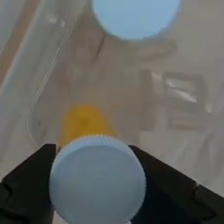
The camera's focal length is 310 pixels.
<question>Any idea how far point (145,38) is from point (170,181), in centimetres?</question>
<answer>4.2</answer>
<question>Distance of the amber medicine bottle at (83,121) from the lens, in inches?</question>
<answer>4.9</answer>
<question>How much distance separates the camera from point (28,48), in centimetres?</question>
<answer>15.3</answer>
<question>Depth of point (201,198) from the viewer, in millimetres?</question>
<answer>71</answer>
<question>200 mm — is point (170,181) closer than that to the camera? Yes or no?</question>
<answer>yes</answer>
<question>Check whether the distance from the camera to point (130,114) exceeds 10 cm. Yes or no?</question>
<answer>yes</answer>
